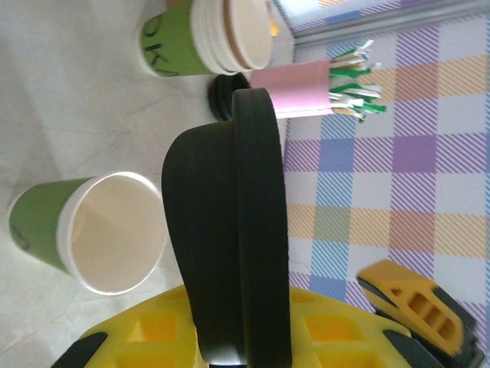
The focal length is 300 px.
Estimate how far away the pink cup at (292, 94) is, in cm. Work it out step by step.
True size ≈ 9.6 cm
Edge pixels: (289, 65), (295, 116)
Size in the image = √((295 - 289)² + (116 - 65)²) = 51 px
Depth = focal length · true size / size in the image = 300 · 9.6 / 51 = 56.5 cm
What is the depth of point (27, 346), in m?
0.261
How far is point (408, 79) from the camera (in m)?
0.722
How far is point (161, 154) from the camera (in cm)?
39.5
